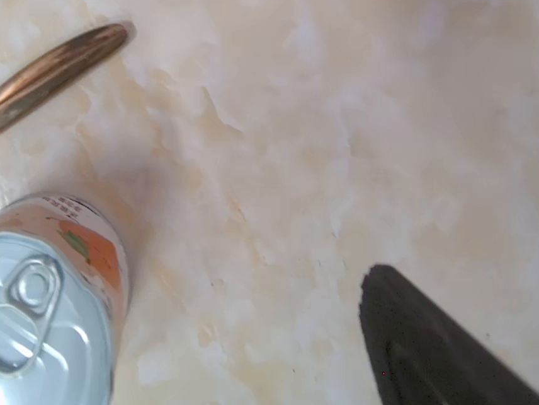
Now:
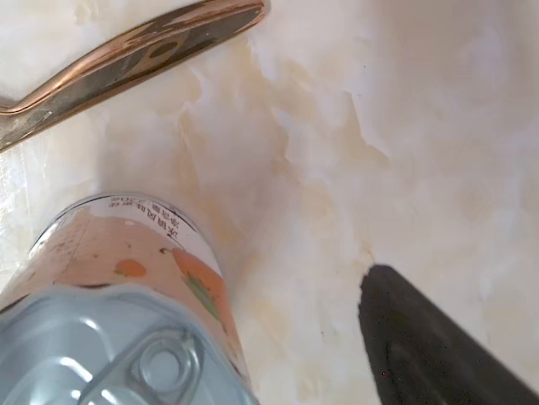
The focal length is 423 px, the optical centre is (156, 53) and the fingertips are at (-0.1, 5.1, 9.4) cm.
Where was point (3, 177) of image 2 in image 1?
out of view
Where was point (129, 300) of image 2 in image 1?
[5, 241]
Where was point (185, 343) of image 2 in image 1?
[48, 266]
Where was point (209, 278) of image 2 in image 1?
[94, 239]
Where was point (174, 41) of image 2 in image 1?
[64, 68]
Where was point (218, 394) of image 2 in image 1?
[78, 304]
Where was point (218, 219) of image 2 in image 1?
[116, 202]
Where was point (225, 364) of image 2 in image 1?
[77, 278]
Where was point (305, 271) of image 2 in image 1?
[190, 234]
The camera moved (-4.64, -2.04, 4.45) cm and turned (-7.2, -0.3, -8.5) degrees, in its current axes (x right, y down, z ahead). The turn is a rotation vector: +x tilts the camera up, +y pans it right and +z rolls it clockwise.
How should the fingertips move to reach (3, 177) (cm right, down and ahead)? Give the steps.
Match in image 1: out of view, so can't triangulate
Estimated depth ≈ 15.3 cm
Right of the camera ≈ -5.6 cm
Down from the camera ≈ 4.2 cm
From the fingertips = (right, down, depth) − fingertips = (-5.6, 4.2, 15.3) − (-0.1, 5.1, 9.4) = (-5.5, -0.9, 5.9) cm
Between the fingers? no
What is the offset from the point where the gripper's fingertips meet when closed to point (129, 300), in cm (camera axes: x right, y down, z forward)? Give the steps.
Match in image 1: (5, 241)
Lens distortion: small
Without the rotation = (5, 241) rotated by (7.2, 0.3, 8.5) degrees = (-7, 158)
Shift in y = 158 − 300 = -142 px
Pixels from centre = 158 − 53 = 105 px
Depth = (focal length × move down − pixels from centre × move ahead) / shift = (423 × (-2.04) − 105 × 4.45) / (-142) = (-862.92 − 467.25) / (-142) = -1330.17 / (-142) = 9.4 cm
Right of the camera ≈ -0.6 cm
Down from the camera ≈ 5.1 cm
From the fingertips = (right, down, depth) − fingertips = (-0.6, 5.1, 9.4) − (-0.1, 5.1, 9.4) = (-0.5, 0.0, 0.0) cm
Between the fingers? yes
